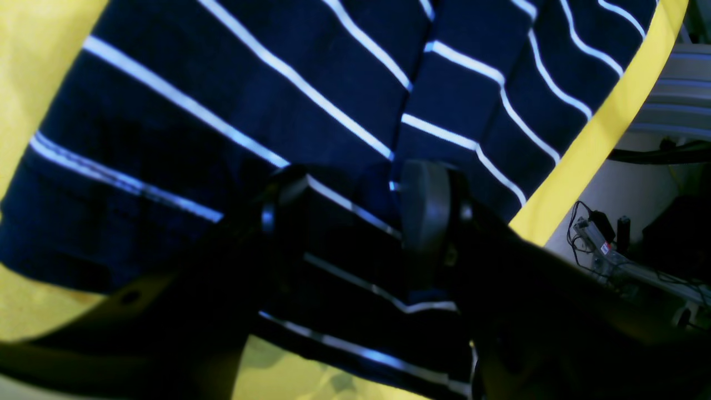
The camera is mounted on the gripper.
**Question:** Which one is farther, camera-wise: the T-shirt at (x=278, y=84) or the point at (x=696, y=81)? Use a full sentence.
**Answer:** Between the T-shirt at (x=278, y=84) and the point at (x=696, y=81), the one lying at greater depth is the point at (x=696, y=81).

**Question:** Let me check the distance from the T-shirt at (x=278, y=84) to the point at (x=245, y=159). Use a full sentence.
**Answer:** A straight line from the T-shirt at (x=278, y=84) to the point at (x=245, y=159) would be 30 mm long.

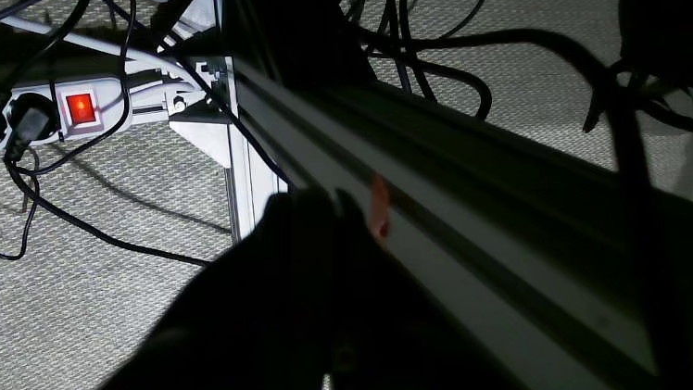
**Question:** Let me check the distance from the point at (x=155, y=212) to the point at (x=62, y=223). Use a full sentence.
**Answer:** A straight line from the point at (x=155, y=212) to the point at (x=62, y=223) would be 106 mm long.

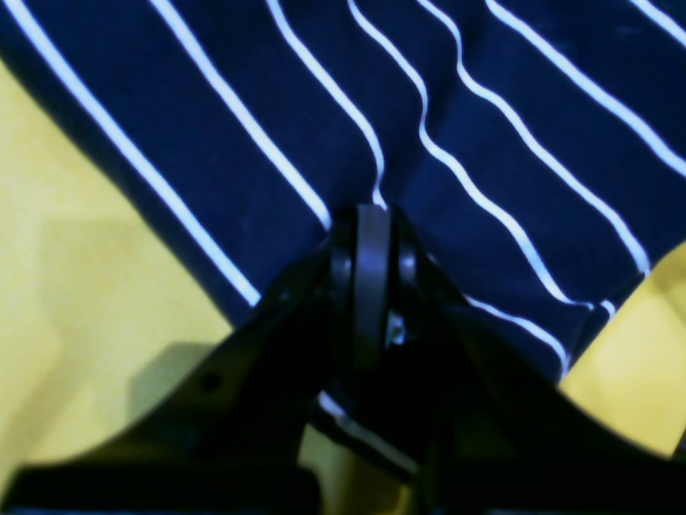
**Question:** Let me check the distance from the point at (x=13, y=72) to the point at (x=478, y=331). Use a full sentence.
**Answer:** A straight line from the point at (x=13, y=72) to the point at (x=478, y=331) would be 136 mm long.

